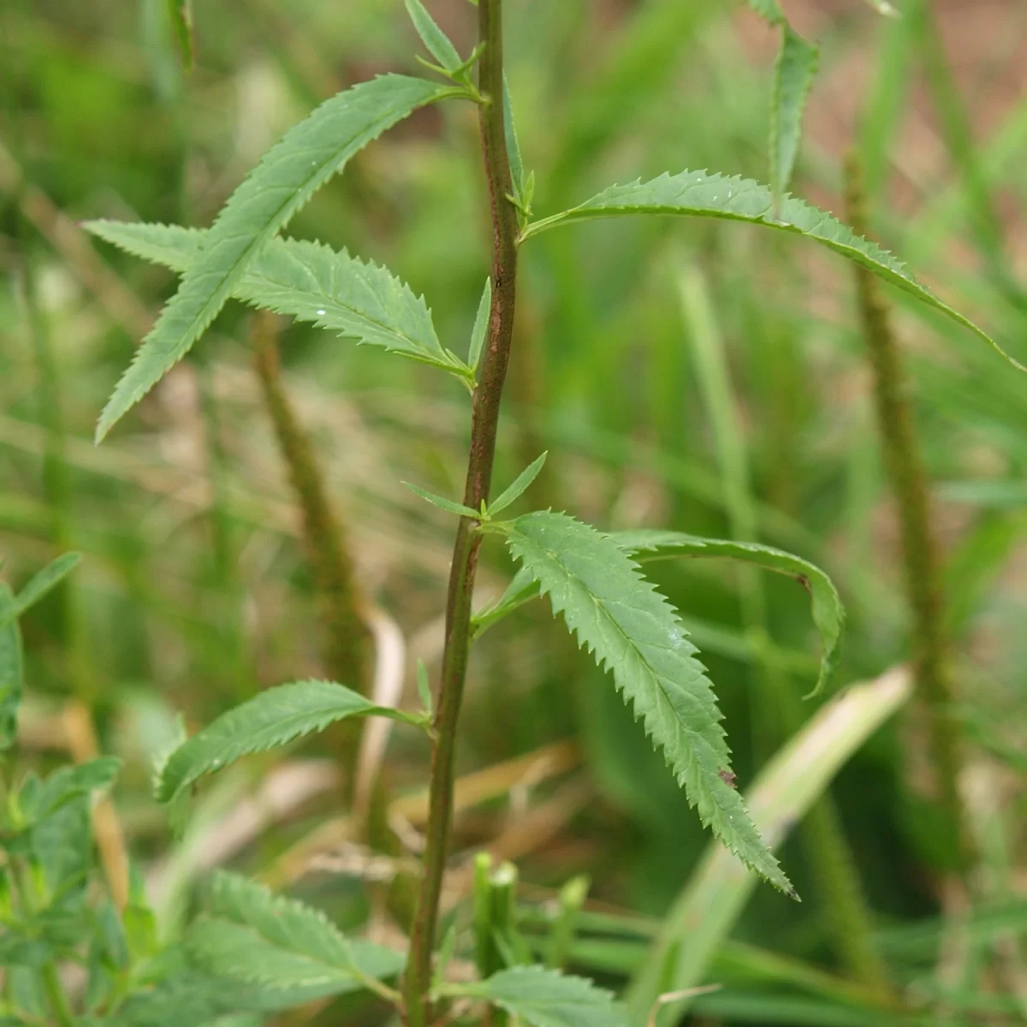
**Question:** How much distance separates the camera from the plant stem @ [913, 541]? Roughly is fine.
**Answer:** Looks like 34 cm.

**Question:** Tell me the distance between the camera and the green leaf @ [755, 212]. Roughly is fine.
**Answer:** Estimated at 19 cm.

**Question:** Where along the depth axis is pixel [874, 630], counting from the camera? Roughly is fine.
**Answer:** Estimated at 47 cm.

